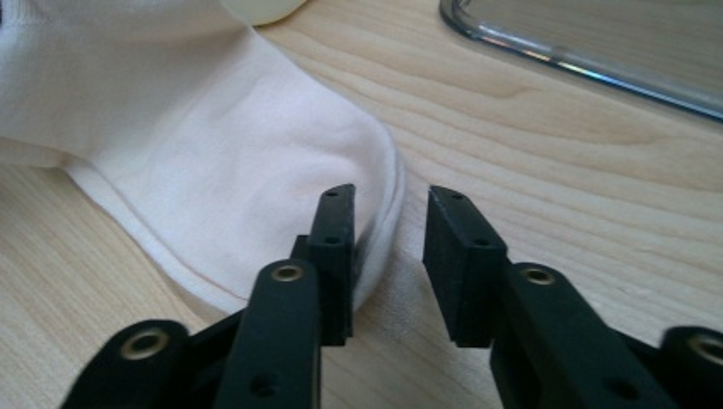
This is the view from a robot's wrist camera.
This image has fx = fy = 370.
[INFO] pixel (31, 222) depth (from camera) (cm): 13.5
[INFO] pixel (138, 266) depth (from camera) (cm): 12.3
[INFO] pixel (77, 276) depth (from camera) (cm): 12.3
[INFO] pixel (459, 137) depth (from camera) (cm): 14.3
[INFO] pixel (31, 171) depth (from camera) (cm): 14.8
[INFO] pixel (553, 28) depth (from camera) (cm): 17.5
